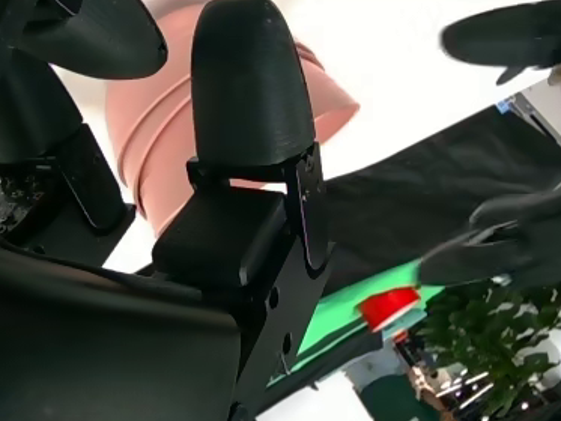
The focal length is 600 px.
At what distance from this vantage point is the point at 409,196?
1.000m

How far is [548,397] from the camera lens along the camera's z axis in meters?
5.179

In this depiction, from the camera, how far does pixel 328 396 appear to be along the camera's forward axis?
2.386 meters

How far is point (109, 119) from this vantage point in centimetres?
33.2

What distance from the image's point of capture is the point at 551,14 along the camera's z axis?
0.223 metres

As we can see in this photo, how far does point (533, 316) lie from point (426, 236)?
3005 mm

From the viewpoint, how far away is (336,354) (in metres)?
1.321

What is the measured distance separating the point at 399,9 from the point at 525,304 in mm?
3552

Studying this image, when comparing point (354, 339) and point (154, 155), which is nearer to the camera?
point (154, 155)

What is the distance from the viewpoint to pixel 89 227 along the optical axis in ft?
0.424

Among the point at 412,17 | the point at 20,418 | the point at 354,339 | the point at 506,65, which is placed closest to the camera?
the point at 20,418

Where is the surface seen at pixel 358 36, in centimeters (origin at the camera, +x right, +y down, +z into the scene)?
(6.0, -13.4, 45.3)

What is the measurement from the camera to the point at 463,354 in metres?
3.620

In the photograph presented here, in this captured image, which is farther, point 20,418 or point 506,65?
point 506,65

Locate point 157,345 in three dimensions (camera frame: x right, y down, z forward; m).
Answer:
(-0.016, 0.018, 0.078)

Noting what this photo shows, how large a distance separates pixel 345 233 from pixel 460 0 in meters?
0.526

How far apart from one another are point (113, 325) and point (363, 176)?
952 mm

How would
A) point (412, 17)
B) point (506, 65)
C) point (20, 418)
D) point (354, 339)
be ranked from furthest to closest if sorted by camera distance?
point (354, 339), point (412, 17), point (506, 65), point (20, 418)

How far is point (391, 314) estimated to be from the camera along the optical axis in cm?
102.5

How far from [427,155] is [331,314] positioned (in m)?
0.317

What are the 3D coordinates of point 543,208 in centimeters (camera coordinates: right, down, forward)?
(10.0, -0.1, 22.9)

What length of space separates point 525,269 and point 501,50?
8.8cm

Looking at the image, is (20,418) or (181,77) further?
(181,77)
